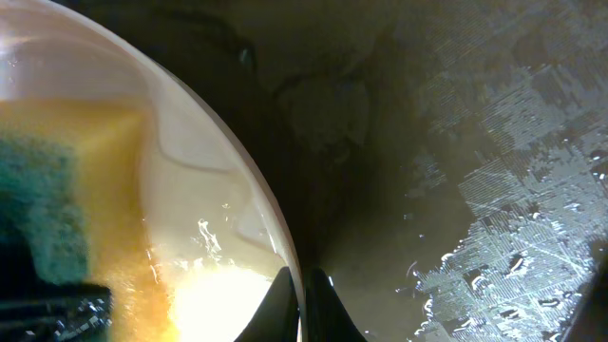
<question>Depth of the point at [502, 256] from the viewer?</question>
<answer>8.5 cm</answer>
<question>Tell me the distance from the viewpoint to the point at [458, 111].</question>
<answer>7.9 cm</answer>
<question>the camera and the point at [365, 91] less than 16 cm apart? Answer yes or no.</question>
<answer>Yes</answer>
